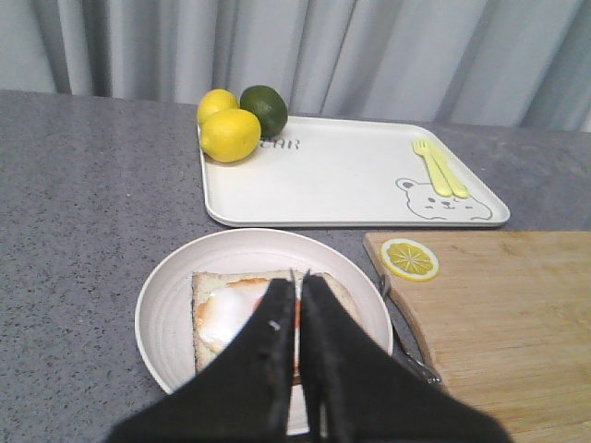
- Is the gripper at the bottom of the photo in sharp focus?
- No, the dark gripper looks blurry compared with the objects on the table.
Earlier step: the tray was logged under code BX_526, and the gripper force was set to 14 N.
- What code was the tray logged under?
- BX_526
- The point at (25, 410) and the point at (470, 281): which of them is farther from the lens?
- the point at (470, 281)
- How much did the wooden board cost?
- Can't tell from the photo
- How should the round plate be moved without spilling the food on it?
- Keep it level and move slowly
